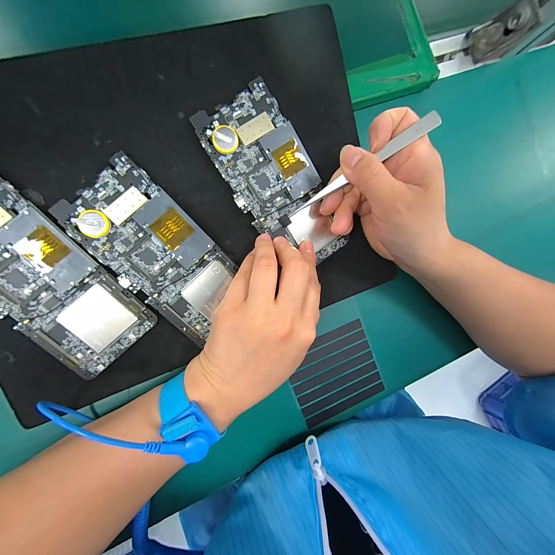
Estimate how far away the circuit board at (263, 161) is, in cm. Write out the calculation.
Edges: (224, 104), (304, 239)
Actual size across the line of sight ≈ 13.7 cm
Apparent size = sqrt((304 - 224)^2 + (239 - 104)^2) = 157 px
Focal length ≈ 240 px
Distance from the camera = focal length * actual size / apparent size = 240 * 13.7 / 157 = 20.9 cm
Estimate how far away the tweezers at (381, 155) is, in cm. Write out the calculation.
Edges: (291, 214), (439, 115)
Actual size across the line of sight ≈ 14.0 cm
Apparent size = sqrt((439 - 291)^2 + (214 - 115)^2) = 178 px
Distance from the camera = focal length * actual size / apparent size = 240 * 14.0 / 178 = 18.9 cm
